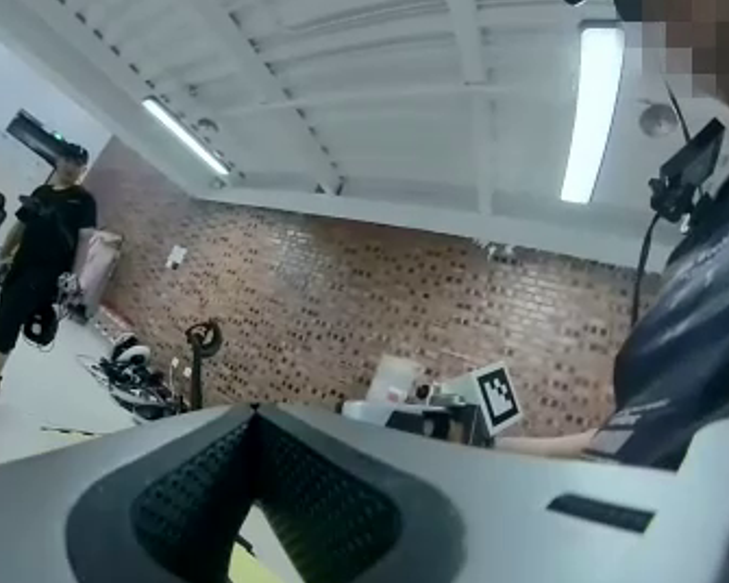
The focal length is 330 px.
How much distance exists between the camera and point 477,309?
260.6 cm

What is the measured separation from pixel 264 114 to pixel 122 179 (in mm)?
4924

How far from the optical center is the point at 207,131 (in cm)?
316.7

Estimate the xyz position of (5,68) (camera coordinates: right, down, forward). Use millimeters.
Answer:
(-6257, -4058, 2707)

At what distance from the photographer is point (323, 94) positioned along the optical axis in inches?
87.43

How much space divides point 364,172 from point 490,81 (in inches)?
62.82

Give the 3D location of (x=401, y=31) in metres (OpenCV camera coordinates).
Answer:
(0.317, -1.464, 1.621)

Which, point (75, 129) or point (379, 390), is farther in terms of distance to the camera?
point (75, 129)

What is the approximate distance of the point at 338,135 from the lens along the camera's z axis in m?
2.751

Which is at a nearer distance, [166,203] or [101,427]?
[101,427]

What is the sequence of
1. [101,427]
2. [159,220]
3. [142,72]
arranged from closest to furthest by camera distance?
[101,427] < [142,72] < [159,220]

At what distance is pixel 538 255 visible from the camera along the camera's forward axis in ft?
8.504

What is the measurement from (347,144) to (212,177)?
2244mm

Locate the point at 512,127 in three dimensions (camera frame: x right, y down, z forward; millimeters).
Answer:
(1061, -1053, 2126)

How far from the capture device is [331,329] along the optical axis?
2889mm

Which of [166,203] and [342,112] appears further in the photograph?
[166,203]

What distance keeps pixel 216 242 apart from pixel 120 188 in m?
3.621

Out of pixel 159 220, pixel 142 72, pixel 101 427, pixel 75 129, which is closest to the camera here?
pixel 101 427

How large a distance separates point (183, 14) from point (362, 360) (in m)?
3.036

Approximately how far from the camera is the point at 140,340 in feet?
11.380

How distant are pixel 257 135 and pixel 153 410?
288.5 cm

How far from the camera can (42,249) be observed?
1142 mm

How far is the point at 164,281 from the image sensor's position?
369.7 centimetres
